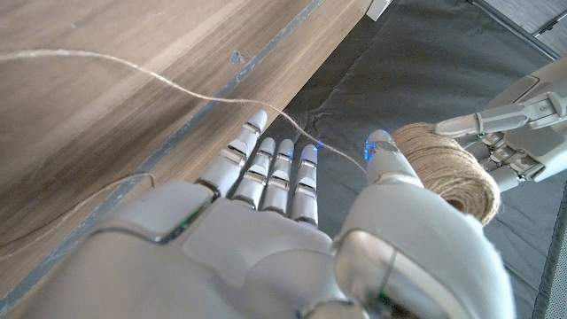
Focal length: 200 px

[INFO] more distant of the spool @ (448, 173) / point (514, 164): Point (514, 164)
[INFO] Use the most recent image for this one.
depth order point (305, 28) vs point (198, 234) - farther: Point (305, 28)
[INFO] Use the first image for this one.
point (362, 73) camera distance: 62.2 cm
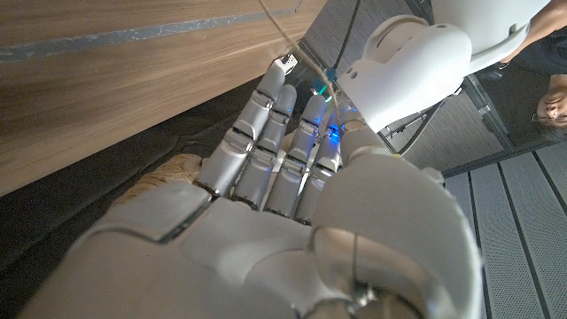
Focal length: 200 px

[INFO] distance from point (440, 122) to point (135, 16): 222.5 cm
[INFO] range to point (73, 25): 22.9 cm
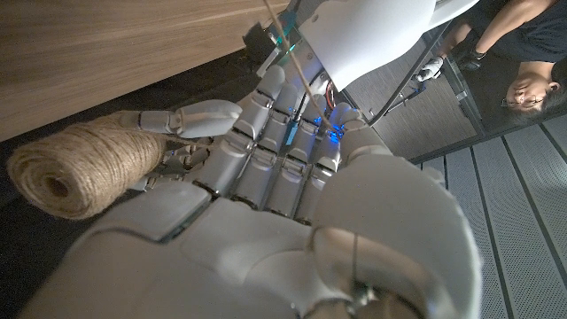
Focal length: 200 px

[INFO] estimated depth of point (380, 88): 193.9 cm
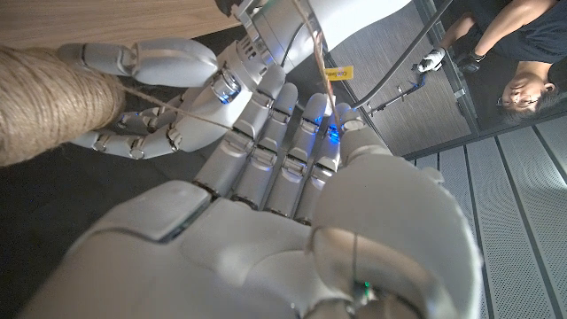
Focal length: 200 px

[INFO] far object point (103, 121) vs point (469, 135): Point (469, 135)
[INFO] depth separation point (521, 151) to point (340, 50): 53.1 cm
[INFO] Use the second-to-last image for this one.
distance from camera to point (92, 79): 37.7 cm
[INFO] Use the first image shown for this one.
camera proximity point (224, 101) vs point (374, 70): Point (224, 101)
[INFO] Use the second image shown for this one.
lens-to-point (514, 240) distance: 117.7 cm
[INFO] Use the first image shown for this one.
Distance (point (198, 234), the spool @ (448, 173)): 17.1 cm
